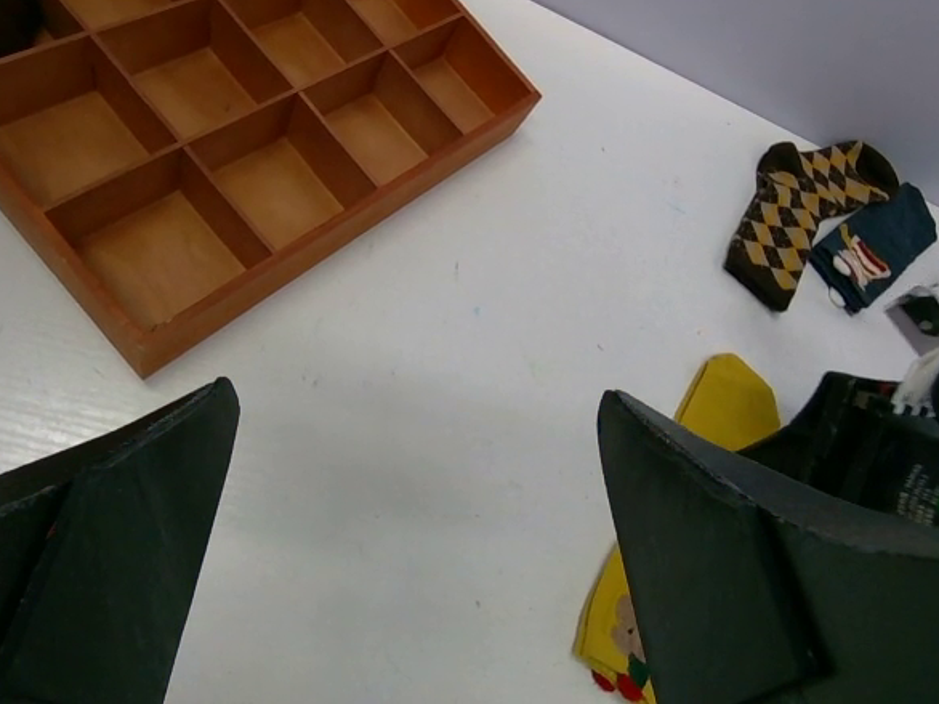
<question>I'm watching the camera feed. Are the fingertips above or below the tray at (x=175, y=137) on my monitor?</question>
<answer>Below.</answer>
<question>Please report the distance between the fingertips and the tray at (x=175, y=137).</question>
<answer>28.3 cm.</answer>
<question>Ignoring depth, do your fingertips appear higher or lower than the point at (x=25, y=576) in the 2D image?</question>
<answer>Higher.</answer>
